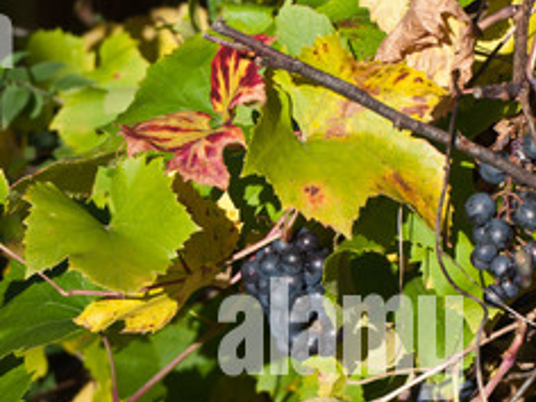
**Question:** How broad is the brown dry leaf at 432,39 (inches)?
**Answer:** about 2.0 inches

